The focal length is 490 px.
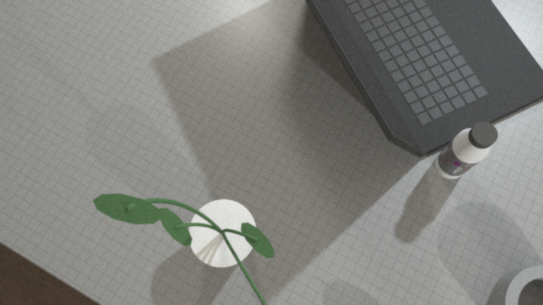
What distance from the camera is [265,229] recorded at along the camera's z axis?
672 millimetres

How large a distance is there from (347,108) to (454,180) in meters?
0.183

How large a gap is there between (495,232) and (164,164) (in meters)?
0.472

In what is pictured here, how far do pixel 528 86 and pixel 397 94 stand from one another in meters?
0.192

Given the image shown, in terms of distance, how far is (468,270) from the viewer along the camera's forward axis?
64.7cm

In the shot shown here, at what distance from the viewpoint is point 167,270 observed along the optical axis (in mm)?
659

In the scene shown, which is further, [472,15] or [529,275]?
[472,15]

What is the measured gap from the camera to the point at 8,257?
59.05 inches

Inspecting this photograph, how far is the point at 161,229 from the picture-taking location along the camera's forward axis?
0.677 meters

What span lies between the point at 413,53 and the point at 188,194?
0.396m

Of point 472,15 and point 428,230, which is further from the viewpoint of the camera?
point 472,15

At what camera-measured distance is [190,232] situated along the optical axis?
0.598 meters

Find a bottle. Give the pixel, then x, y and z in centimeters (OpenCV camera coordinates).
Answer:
(466, 150), at (23.9, -0.3, 59.4)

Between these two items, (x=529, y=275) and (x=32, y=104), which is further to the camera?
(x=32, y=104)

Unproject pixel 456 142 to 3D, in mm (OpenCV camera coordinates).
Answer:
(231, -13, 608)

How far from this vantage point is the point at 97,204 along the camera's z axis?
343 mm

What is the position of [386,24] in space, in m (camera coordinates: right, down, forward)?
(0.179, -0.199, 0.753)

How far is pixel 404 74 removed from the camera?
0.725m

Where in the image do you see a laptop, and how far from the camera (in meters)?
[431, 65], 0.728 meters
